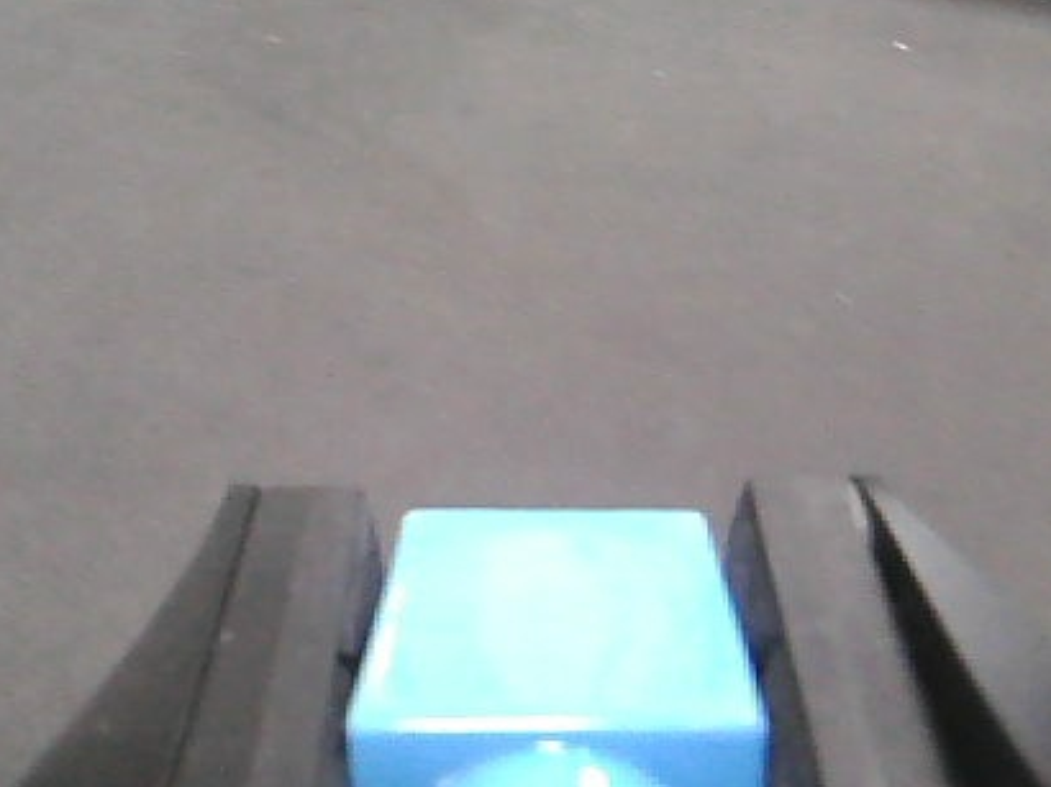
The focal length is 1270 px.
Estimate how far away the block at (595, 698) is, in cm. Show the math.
Actual size ≈ 2.9 cm
Opposite edges: (352, 698), (762, 698)
Size in pixels = 762 - 352 = 410 px
Distance = focal length · actual size / size in pixels = 1270 · 2.9 / 410 = 9.0 cm
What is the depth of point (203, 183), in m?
0.71
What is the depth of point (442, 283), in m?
0.65
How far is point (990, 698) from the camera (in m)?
0.08
